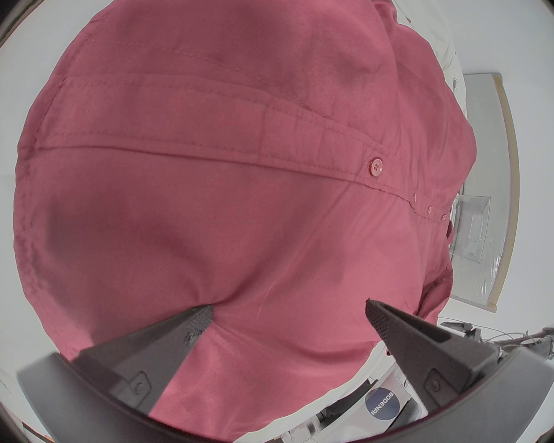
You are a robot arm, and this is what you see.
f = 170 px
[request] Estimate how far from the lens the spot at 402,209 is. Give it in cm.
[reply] 13.1 centimetres
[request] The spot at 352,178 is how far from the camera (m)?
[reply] 0.091 metres
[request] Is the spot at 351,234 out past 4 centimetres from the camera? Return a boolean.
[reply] True
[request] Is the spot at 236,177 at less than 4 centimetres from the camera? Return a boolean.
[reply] False
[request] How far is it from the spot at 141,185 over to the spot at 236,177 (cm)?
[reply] 3.6 centimetres
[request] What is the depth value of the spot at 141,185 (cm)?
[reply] 5.0 centimetres
